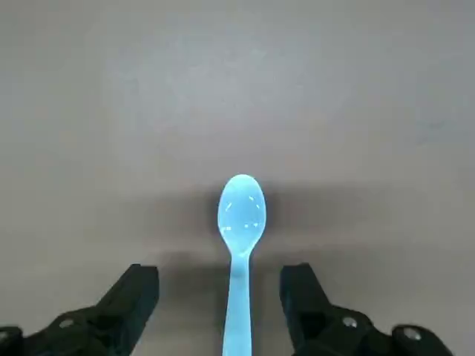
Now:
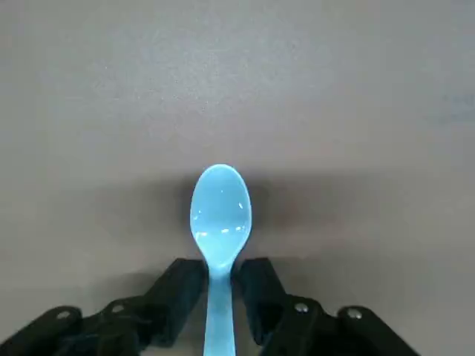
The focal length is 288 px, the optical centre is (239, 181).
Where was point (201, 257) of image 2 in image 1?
[225, 247]
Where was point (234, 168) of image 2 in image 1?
[253, 177]
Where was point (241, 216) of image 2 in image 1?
[258, 215]
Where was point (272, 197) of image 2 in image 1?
[281, 201]
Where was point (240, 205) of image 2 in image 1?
[258, 206]
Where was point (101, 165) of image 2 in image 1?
[149, 174]
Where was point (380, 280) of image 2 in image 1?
[368, 270]
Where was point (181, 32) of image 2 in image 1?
[213, 74]
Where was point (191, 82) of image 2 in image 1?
[220, 112]
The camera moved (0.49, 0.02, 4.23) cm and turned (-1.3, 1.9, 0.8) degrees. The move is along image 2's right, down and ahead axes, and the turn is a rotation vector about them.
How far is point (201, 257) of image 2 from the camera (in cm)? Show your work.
Match in image 1: (225, 247)
Lens distortion: small
Without the rotation = (225, 247) rotated by (1.3, -1.9, -0.8) degrees = (216, 241)
Disparity in y = 241 - 257 = -16 px
Pixels from centre = 241 - 181 = 60 px
Depth = (focal length · move down - pixels from centre · move ahead) / disparity = (288 · 0.02 - 60 · 4.23) / (-16) = (5.76 - 253.8) / (-16) = -248.04 / (-16) = 15.5 cm
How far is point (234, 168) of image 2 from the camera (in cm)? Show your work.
Match in image 1: (253, 177)
Lens distortion: small
Without the rotation = (253, 177) rotated by (1.3, -1.9, -0.8) degrees = (243, 170)
Disparity in x = 243 - 234 = 9 px, too small to triangulate
Estimated depth ≈ 15.0 cm
